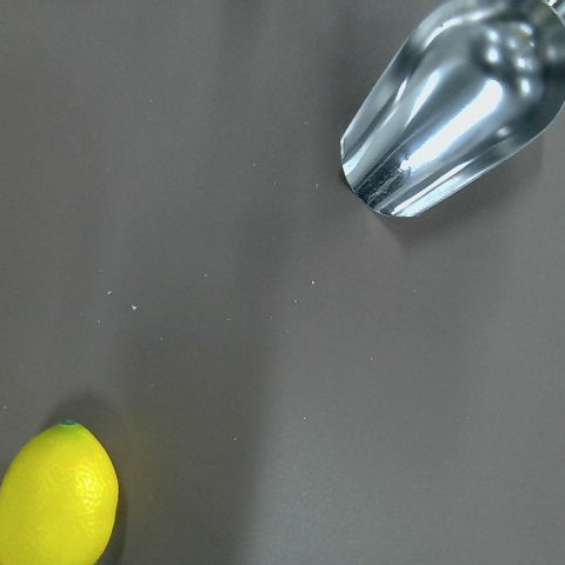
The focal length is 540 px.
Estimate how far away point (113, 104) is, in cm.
36.6
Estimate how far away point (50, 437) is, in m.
0.316
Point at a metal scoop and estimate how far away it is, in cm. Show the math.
Pixel: (482, 75)
Edge pixels: (408, 38), (520, 149)
Size in pixels = √((520 − 408)² + (149 − 38)²) = 158 px
True size ≈ 9.3 cm
Distance = focal length × true size ÷ size in pixels = 540 × 9.3 ÷ 158 = 31.8 cm
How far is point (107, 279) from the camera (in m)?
0.360
